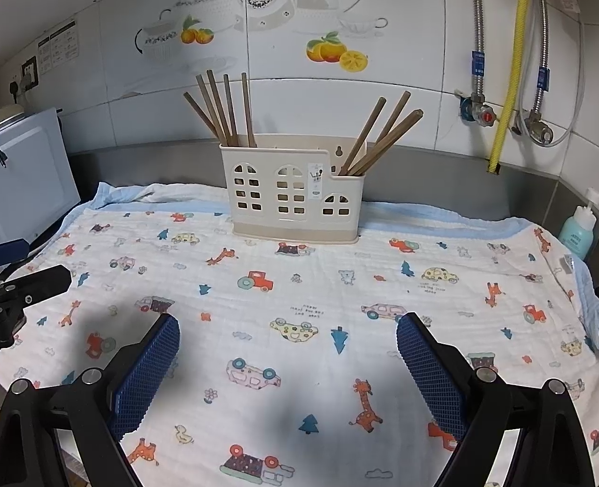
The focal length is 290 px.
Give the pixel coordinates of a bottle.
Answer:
(578, 230)

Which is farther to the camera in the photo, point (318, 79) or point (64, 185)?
point (64, 185)

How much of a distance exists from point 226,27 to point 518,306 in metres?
0.62

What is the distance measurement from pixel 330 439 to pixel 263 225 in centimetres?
30.5

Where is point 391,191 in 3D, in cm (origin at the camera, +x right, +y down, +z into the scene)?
(16.5, -9.1, 49.4)

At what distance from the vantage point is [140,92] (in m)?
0.46

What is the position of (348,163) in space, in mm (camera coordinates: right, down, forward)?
(60, -97, 340)

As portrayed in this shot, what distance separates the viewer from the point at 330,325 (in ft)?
0.99

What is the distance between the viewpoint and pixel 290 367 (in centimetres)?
26.2

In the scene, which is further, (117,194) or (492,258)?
(117,194)

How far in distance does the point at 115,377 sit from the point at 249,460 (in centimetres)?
18.7

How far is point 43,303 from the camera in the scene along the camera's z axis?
29.7 centimetres

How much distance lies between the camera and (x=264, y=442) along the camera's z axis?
0.20 metres

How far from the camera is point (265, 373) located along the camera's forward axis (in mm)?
257

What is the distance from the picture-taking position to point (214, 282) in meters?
0.36

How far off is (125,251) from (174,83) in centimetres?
32.1

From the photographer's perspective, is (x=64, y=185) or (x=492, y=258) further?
(x=64, y=185)

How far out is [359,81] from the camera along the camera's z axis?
1.364ft
